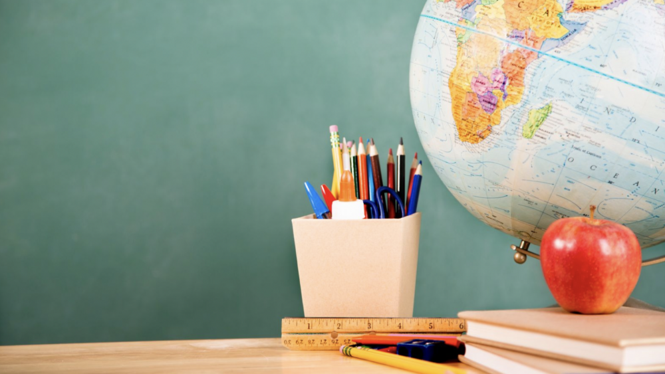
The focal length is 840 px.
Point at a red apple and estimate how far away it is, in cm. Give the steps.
Position in the image: (590, 264)
Edge pixels: (545, 232), (632, 291)
Span in pixels = sqrt((632 - 545)**2 + (291 - 232)**2) = 105 px
Actual span ~ 7.5 cm
Distance from the camera = focal length * actual span / span in pixels = 840 * 7.5 / 105 = 60.0 cm
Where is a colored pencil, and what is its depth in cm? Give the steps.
Position in the image: (403, 339)
Edge pixels: (352, 339), (456, 339)
Span in pixels = 456 - 352 = 104 px
Actual span ~ 8.1 cm
Distance from the camera = focal length * actual span / span in pixels = 840 * 8.1 / 104 = 65.4 cm
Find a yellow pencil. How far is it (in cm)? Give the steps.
Position in the image: (336, 159)
Edge pixels: (334, 125), (336, 197)
Span in pixels = sqrt((336 - 334)**2 + (197 - 125)**2) = 72 px
Actual span ~ 6.8 cm
Distance from the camera = focal length * actual span / span in pixels = 840 * 6.8 / 72 = 79.3 cm
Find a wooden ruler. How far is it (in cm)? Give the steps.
Position in the image: (324, 340)
Edge pixels: (282, 343), (460, 333)
Span in pixels = sqrt((460 - 282)**2 + (343 - 333)**2) = 178 px
Actual span ~ 14.3 cm
Distance from the camera = focal length * actual span / span in pixels = 840 * 14.3 / 178 = 67.5 cm
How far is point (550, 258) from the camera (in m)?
0.607
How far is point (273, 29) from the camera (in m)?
0.933
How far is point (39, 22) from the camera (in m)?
0.896
